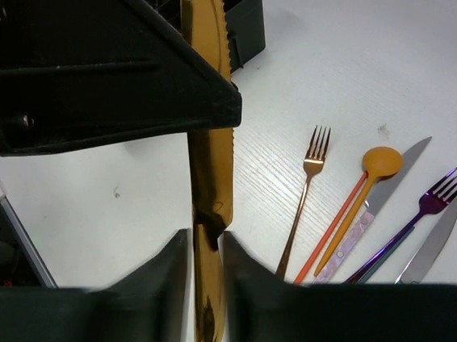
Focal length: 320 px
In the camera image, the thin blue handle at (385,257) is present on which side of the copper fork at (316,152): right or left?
right
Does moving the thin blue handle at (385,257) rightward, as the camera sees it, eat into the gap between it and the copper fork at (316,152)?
no
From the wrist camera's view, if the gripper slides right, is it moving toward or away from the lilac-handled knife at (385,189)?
toward
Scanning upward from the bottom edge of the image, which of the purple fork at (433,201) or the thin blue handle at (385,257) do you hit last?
the purple fork
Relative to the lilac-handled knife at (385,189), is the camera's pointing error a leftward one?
yes
